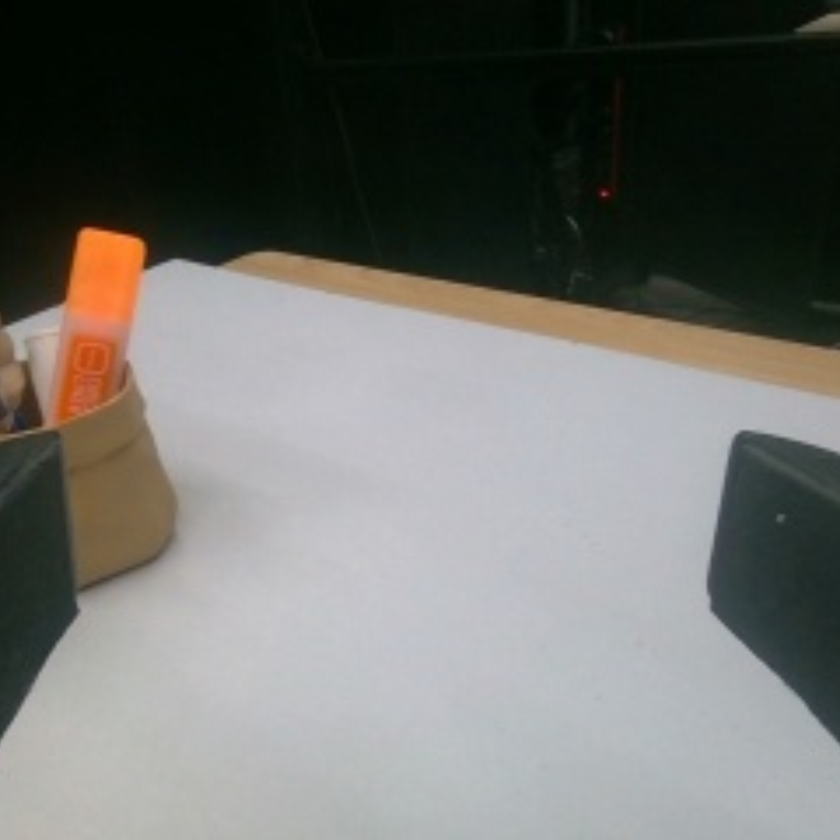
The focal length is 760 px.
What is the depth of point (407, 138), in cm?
153.8
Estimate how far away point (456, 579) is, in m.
0.291
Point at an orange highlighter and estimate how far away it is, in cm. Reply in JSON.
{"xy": [106, 253], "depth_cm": 30.4}
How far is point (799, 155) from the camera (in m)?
1.592
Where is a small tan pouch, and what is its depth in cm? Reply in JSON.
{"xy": [124, 498], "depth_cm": 30.0}
